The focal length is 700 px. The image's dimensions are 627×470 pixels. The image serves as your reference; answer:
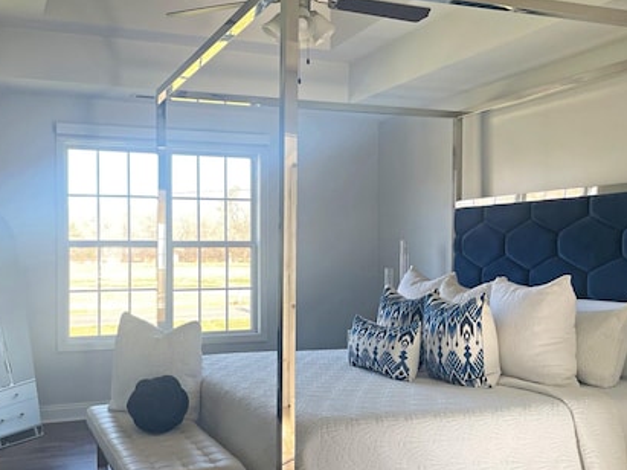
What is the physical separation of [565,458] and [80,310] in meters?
3.95

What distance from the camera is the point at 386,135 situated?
250 inches

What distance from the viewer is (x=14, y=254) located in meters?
5.12

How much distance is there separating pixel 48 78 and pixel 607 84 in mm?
3599

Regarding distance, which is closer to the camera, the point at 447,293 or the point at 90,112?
the point at 447,293

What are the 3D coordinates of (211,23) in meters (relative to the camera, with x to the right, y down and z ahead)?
(-0.73, -1.50, 4.98)

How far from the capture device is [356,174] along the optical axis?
6421mm

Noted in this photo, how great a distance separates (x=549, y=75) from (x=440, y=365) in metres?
2.12

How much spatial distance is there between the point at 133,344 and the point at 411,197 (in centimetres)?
318

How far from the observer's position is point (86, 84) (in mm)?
4988

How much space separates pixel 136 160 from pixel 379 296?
8.05 feet

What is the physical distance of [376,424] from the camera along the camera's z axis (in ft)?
8.50

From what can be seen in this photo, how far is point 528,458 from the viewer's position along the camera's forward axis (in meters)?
2.79

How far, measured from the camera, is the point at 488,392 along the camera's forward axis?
3.11 metres

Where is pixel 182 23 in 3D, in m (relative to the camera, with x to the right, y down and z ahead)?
(-0.91, -1.47, 4.84)

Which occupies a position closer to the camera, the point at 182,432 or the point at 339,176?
the point at 182,432

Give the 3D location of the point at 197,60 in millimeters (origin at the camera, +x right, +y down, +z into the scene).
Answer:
(-562, -843, 3370)

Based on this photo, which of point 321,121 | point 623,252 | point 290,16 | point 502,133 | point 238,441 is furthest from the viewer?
point 321,121

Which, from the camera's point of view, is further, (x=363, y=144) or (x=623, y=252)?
(x=363, y=144)

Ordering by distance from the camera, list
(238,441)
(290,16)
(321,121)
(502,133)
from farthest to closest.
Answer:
(321,121) > (502,133) > (238,441) > (290,16)

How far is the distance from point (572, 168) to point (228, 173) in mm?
2922

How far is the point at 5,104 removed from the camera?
206 inches

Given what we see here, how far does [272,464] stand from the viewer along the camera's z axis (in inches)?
105
